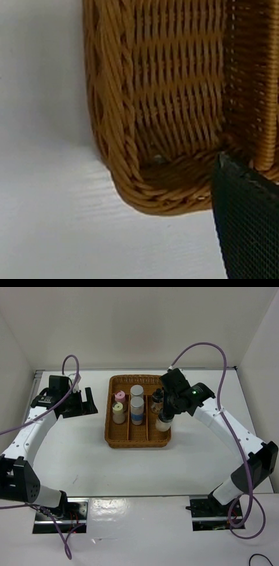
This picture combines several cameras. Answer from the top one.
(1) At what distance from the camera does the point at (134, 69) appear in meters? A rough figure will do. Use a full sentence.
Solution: The camera sees the point at (134, 69) at a depth of 0.32 m.
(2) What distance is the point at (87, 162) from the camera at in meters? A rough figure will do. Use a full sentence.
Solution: Relative to the camera, the point at (87, 162) sits at a depth of 0.34 m.
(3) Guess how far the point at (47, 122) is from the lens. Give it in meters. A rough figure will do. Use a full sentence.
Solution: From where the picture was taken, the point at (47, 122) is about 0.32 m away.
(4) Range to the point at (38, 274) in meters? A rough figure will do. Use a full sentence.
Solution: From the lens, the point at (38, 274) is about 0.35 m away.
